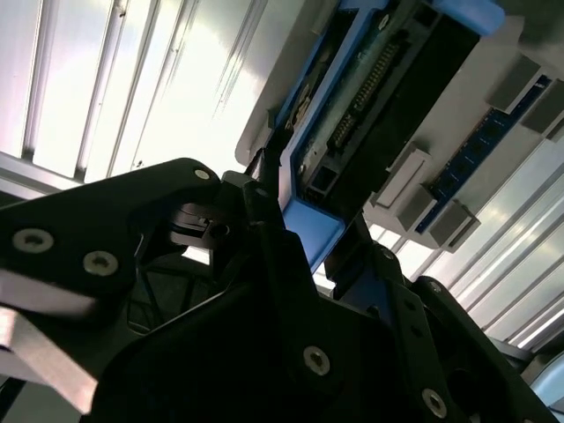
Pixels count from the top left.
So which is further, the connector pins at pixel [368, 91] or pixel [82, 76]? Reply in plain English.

Between the connector pins at pixel [368, 91] and pixel [82, 76], the one lying at greater depth is pixel [82, 76].

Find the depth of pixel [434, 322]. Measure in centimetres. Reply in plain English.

Seen from the camera, pixel [434, 322] lies at a depth of 10.6 centimetres.

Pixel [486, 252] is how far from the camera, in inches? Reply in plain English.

The z-distance from the camera to pixel [486, 252] is 13.2 inches.

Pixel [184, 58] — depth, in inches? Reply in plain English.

Pixel [184, 58] sits 9.5 inches from the camera.

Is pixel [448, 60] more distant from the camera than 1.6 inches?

Yes.

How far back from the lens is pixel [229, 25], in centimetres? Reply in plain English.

The depth of pixel [229, 25] is 23.1 centimetres.

